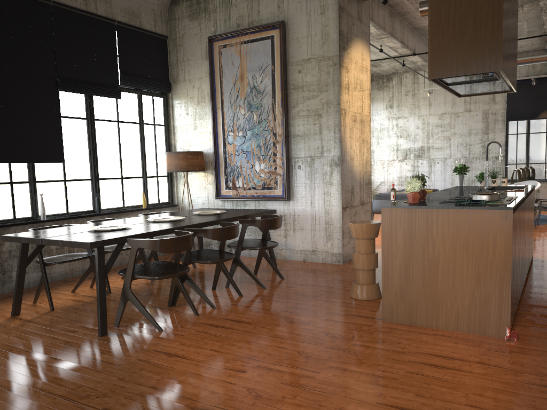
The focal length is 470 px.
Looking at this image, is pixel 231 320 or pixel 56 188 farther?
pixel 56 188

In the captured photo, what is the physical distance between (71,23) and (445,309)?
7.13 m

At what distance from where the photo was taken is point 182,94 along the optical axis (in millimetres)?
9592

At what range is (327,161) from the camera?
8.10m

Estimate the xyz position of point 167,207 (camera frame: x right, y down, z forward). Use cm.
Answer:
(-217, -25, 971)

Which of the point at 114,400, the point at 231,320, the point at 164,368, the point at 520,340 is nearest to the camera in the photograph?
the point at 114,400

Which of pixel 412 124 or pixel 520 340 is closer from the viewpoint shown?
pixel 520 340

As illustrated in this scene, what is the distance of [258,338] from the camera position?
4740 millimetres

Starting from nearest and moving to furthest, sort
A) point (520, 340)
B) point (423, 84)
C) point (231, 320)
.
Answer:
point (520, 340) < point (231, 320) < point (423, 84)

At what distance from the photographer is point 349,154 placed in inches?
327

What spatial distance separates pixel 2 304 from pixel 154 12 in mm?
6100

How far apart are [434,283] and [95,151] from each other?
613 centimetres

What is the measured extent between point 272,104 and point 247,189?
1641 mm

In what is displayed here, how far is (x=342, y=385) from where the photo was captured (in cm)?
365

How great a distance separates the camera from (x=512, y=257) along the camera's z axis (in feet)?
14.7

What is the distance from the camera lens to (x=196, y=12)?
30.1ft

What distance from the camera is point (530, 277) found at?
22.4 ft

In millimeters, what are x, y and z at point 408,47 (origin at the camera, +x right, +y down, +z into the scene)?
(3490, -4466, 12252)

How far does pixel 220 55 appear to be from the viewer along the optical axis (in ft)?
29.3

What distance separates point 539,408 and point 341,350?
1.65m

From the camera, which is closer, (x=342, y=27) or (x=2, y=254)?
(x=2, y=254)

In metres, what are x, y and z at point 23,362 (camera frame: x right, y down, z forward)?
(-2.28, 1.30, 4.32)

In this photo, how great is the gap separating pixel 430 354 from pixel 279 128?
17.3 feet
